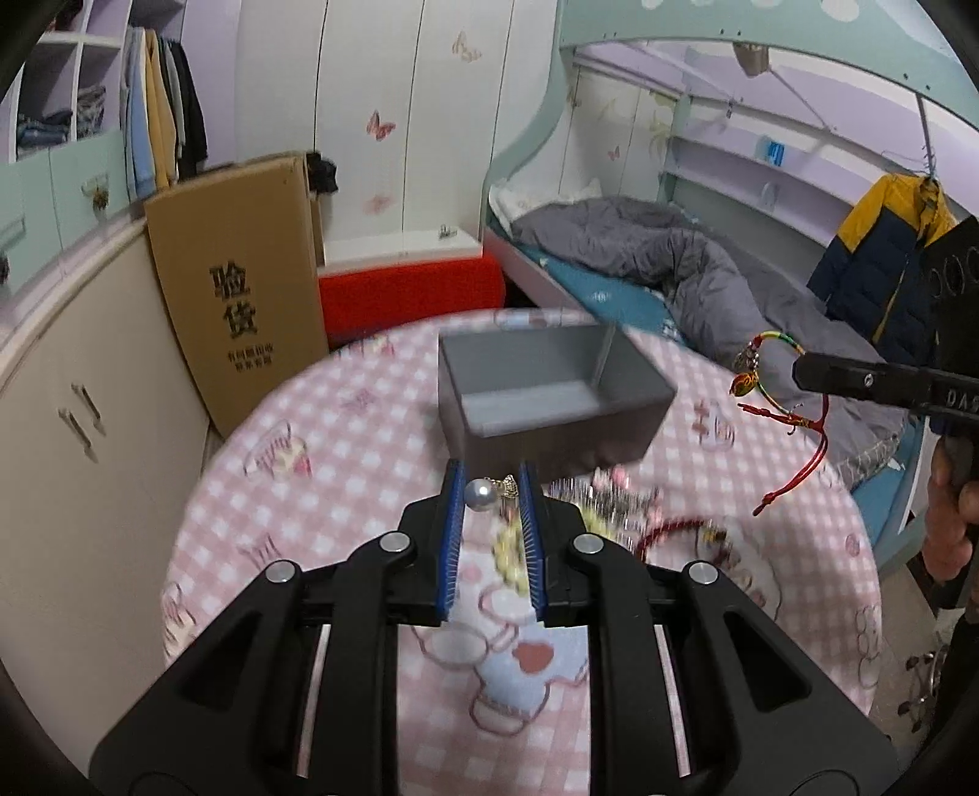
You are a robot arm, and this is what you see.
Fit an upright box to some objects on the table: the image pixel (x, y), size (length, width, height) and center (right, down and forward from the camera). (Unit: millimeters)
1. gray storage box: [569, 401], [152, 101, 66], [42, 3, 261] mm

